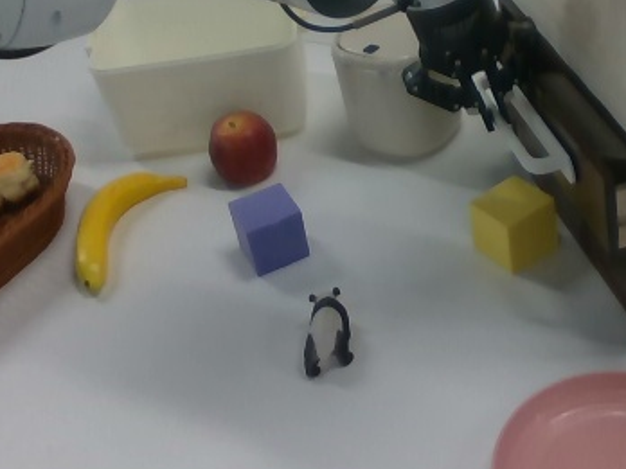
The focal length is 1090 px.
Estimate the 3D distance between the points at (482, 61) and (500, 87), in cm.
4.3
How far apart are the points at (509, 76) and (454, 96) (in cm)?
5.4
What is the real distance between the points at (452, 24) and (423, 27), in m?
0.026
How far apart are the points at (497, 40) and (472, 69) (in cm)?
3.6
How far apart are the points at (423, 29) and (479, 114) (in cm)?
13.1
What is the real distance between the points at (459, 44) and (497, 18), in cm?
4.4
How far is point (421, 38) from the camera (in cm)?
93.0
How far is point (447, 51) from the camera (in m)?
0.925
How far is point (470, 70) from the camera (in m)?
0.973
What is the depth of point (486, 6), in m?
0.916
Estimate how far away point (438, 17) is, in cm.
89.7
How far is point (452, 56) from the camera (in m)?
0.958
